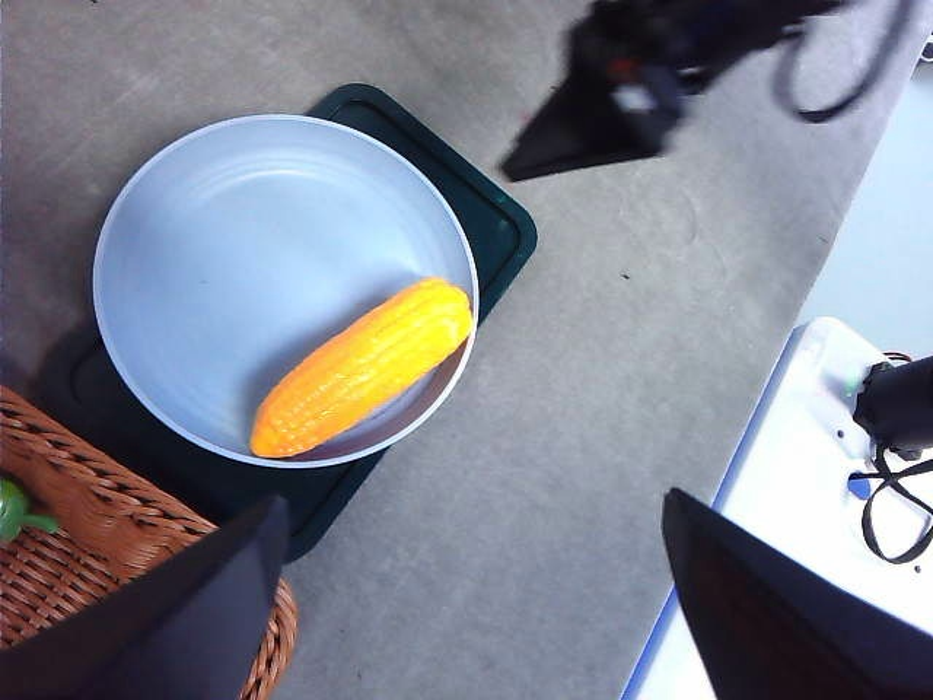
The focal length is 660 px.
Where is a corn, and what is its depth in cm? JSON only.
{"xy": [363, 366], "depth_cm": 34.7}
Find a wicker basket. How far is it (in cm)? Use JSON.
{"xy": [72, 511], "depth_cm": 29.9}
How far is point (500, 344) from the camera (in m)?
0.425
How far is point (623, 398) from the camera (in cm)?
44.0
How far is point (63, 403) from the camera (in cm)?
34.2
